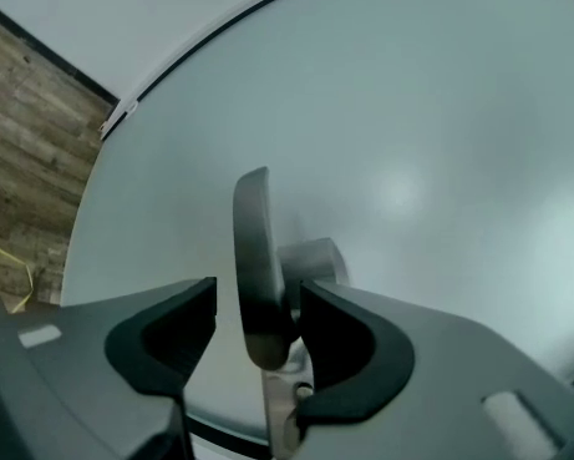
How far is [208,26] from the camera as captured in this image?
357 millimetres

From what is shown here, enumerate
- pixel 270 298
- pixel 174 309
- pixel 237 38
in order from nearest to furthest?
1. pixel 174 309
2. pixel 270 298
3. pixel 237 38

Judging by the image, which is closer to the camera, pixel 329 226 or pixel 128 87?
pixel 329 226

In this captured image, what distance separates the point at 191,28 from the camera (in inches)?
15.18

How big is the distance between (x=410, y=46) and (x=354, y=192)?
219 millimetres

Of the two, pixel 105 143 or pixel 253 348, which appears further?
pixel 105 143

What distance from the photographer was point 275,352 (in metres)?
0.100

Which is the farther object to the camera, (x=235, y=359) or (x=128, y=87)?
(x=128, y=87)

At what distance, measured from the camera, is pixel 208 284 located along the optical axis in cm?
9.8

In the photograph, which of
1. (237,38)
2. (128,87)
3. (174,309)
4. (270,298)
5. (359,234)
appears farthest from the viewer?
(128,87)

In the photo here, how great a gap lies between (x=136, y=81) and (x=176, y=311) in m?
1.147

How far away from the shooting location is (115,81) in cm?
53.1

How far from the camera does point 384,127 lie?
0.510 feet

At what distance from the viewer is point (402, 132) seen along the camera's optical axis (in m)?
0.149

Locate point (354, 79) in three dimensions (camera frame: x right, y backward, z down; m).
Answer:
(0.086, -0.174, -0.171)

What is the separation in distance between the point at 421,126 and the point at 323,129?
0.097m

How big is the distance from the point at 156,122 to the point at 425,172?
55.9 centimetres

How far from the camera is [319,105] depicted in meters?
0.185

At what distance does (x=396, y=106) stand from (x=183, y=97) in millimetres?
446

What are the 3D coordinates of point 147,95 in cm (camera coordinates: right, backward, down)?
(-53.7, -48.5, -50.8)

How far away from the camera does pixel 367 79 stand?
0.168m

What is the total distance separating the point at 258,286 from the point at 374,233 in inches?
3.91

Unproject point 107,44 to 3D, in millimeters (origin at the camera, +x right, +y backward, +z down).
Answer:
(-781, -338, -791)
